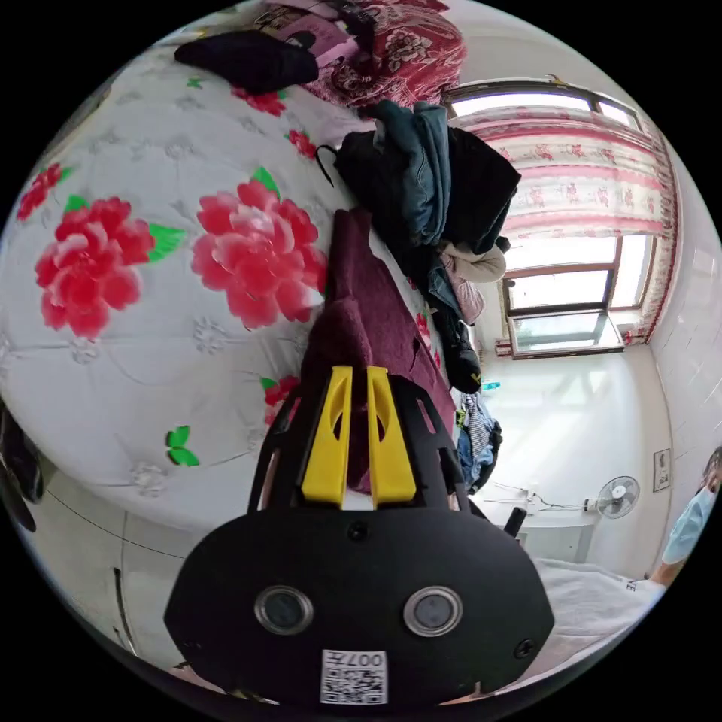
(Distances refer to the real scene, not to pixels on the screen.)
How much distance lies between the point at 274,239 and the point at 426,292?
0.935 meters

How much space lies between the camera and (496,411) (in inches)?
142.36

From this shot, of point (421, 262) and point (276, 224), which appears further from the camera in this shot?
point (421, 262)

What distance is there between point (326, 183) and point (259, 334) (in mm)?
566

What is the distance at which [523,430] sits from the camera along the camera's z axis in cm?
312.4

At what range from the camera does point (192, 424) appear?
0.818ft

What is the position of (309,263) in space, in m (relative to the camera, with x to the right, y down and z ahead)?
(-0.132, -0.252, 0.470)

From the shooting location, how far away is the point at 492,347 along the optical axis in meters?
4.057

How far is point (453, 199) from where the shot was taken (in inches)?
26.15

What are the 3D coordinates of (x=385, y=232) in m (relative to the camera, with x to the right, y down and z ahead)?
(0.088, -0.562, 0.776)

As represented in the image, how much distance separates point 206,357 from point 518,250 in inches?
162.45

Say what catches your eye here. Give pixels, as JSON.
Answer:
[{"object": "skirt", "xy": [361, 316]}, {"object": "standing fan", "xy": [618, 495]}]

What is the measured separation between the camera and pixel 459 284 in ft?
3.518

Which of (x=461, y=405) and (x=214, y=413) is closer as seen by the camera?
(x=214, y=413)

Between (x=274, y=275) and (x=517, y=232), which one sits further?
(x=517, y=232)

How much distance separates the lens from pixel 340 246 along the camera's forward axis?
530 millimetres

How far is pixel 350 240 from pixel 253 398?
0.494m

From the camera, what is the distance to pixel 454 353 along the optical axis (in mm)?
1437
